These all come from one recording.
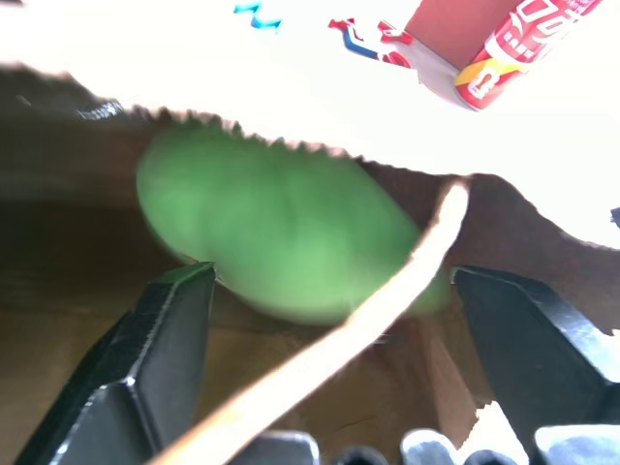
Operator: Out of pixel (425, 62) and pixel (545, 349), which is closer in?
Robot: pixel (545, 349)
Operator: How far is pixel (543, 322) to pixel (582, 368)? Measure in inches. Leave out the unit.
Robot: 0.4
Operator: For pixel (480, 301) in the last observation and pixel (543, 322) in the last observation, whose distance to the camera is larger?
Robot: pixel (480, 301) in the last observation
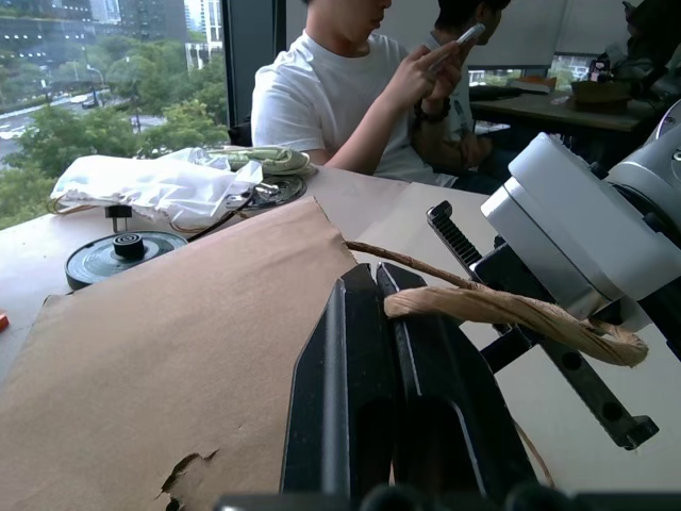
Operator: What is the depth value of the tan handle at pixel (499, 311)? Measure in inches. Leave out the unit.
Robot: 2.8
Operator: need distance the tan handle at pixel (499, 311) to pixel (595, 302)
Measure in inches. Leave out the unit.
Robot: 2.2
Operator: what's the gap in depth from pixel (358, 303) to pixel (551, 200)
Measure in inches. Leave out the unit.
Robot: 1.6
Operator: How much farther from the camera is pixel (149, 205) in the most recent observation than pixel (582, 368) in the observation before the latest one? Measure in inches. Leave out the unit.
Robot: 18.0
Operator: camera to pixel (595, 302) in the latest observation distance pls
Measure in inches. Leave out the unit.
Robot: 4.4
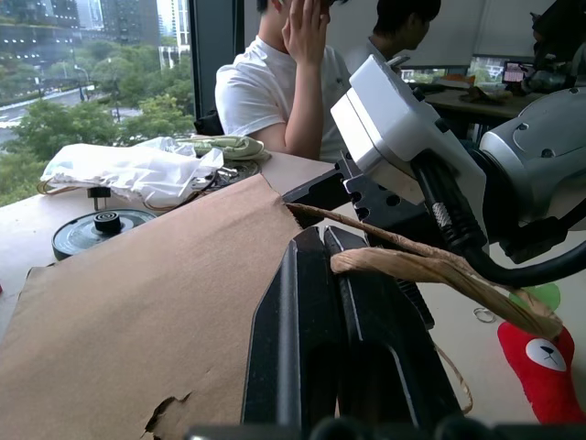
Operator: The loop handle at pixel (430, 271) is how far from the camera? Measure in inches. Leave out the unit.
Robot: 2.7
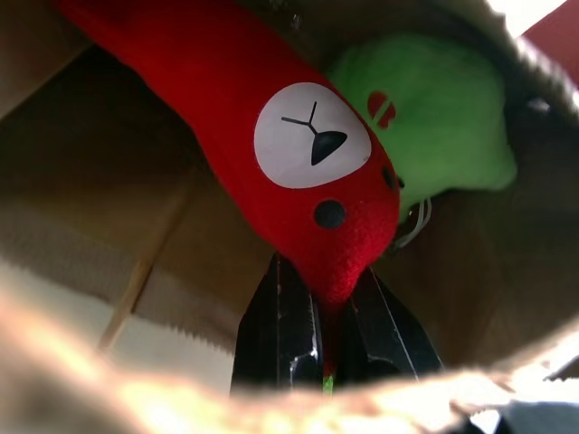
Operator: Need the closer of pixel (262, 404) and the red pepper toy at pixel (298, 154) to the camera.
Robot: pixel (262, 404)
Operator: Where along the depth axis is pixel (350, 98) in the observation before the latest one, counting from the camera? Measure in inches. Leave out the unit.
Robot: 4.9
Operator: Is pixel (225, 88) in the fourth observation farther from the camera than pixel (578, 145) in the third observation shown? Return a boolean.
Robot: False
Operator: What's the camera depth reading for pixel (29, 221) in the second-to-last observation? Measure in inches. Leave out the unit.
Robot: 19.3
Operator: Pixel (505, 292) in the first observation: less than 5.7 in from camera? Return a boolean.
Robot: True
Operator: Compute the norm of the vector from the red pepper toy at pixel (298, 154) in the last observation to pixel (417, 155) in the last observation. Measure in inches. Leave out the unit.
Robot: 2.6
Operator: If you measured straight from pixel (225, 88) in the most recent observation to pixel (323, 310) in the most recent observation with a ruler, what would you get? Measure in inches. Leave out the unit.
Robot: 2.6
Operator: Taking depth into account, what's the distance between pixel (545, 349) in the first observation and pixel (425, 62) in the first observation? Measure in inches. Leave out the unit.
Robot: 18.1
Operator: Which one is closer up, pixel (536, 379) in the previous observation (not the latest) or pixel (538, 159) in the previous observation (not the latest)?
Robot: pixel (538, 159) in the previous observation (not the latest)
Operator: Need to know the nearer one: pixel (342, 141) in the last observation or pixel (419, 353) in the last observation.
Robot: pixel (419, 353) in the last observation
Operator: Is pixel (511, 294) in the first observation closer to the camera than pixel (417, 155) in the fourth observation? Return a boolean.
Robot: True
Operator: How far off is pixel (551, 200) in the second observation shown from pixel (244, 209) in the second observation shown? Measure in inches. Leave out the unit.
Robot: 20.0
